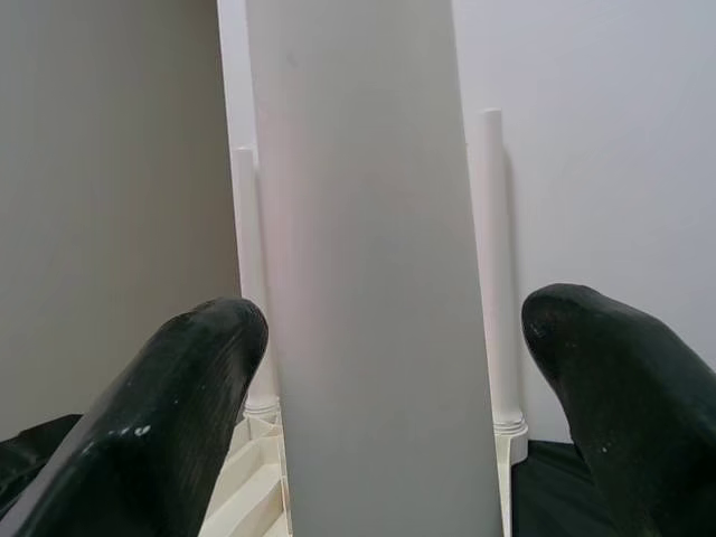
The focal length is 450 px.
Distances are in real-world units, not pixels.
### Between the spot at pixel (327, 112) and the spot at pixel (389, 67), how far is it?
15 millimeters

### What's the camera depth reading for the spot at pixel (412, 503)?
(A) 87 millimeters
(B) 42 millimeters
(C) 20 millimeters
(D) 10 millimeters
A

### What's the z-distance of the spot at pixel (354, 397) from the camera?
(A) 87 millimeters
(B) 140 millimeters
A

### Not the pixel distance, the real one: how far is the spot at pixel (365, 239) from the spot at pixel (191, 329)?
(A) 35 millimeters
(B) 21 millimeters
A

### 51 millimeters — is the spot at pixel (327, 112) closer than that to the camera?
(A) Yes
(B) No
B

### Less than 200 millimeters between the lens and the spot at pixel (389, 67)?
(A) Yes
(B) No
A

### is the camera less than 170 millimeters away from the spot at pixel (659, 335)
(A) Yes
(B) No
A

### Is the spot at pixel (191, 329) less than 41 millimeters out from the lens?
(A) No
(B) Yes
A

